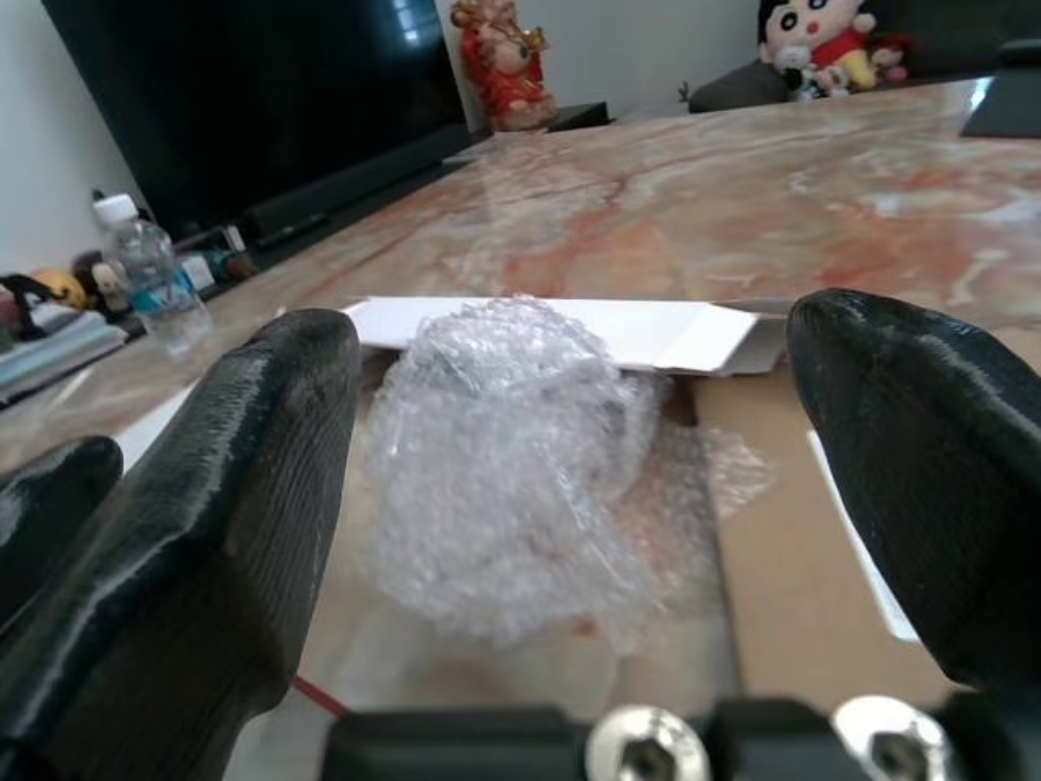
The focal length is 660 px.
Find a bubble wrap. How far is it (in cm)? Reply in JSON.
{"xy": [511, 438], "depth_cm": 15.9}
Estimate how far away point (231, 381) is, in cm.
6.8
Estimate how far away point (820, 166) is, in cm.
50.6
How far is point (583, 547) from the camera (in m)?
0.17
